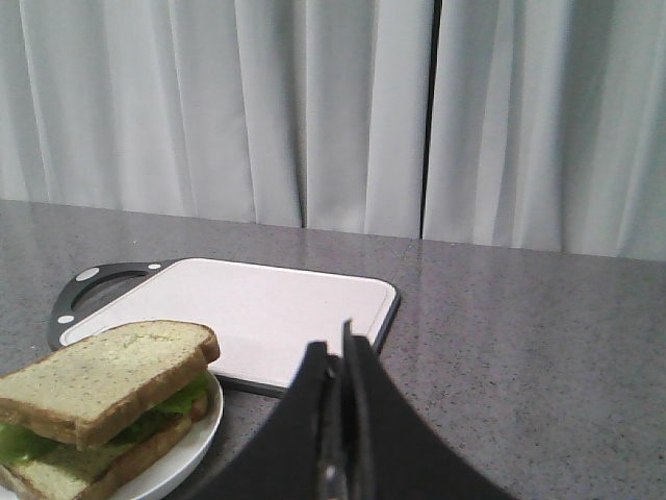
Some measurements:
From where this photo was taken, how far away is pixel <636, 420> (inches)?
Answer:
15.6 inches
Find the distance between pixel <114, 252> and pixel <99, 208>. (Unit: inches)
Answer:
10.2 inches
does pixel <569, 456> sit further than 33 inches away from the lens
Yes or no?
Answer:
no
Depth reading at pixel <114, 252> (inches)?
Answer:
29.2 inches
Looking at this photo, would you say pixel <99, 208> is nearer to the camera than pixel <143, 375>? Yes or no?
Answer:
no
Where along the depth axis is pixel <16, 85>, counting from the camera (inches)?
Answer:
36.2 inches
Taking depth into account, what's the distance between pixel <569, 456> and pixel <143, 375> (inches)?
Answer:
11.7 inches
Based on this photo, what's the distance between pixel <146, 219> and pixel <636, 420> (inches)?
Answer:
30.0 inches
